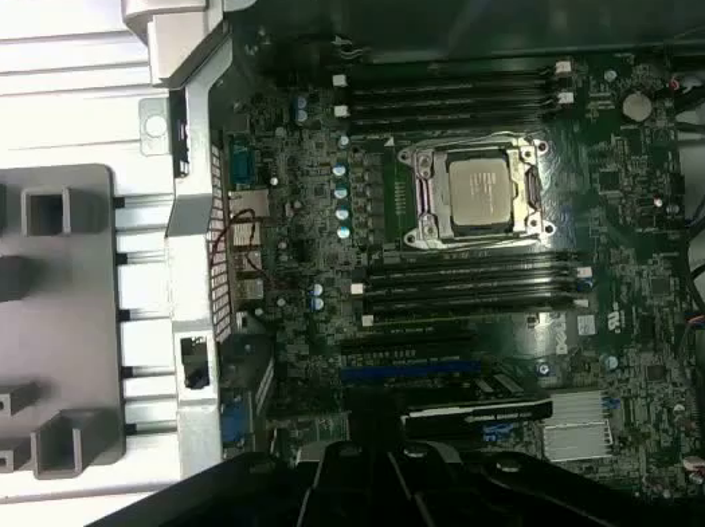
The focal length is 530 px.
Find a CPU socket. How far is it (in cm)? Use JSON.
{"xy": [477, 184], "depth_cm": 35.2}
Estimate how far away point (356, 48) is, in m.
0.34
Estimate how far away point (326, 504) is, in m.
0.10
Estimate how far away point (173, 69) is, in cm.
21.1
